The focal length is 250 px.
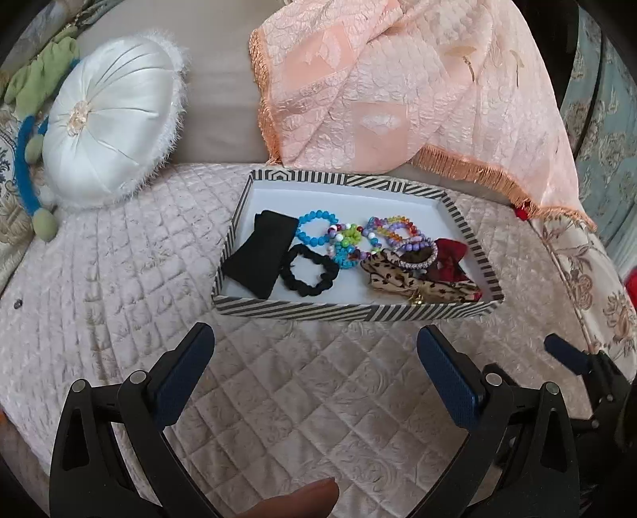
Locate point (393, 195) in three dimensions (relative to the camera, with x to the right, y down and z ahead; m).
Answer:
(0.129, -0.109, 0.383)

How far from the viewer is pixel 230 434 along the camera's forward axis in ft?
0.501

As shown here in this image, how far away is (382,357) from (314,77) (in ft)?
1.386

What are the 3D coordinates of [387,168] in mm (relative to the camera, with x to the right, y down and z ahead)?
(137, -176, 428)

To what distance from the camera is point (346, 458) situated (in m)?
0.149

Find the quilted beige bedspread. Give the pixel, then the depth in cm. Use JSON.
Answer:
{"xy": [120, 287], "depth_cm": 23.1}

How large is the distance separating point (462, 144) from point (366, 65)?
0.770 feet

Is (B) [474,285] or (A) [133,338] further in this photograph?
(B) [474,285]

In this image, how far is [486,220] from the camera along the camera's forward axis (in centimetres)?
40.5

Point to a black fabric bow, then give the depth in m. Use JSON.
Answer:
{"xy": [259, 255], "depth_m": 0.241}

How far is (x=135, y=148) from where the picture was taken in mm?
292

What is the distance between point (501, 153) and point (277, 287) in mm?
519

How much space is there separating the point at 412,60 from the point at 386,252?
39.1cm

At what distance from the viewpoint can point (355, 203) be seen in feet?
1.206

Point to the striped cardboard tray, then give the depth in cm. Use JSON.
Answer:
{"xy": [350, 311], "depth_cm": 21.8}

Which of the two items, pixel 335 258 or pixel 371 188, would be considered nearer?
pixel 335 258

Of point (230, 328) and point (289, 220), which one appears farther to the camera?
point (289, 220)

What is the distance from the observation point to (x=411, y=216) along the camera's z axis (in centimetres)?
36.5

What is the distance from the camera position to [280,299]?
24.7cm

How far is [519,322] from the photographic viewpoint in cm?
25.1
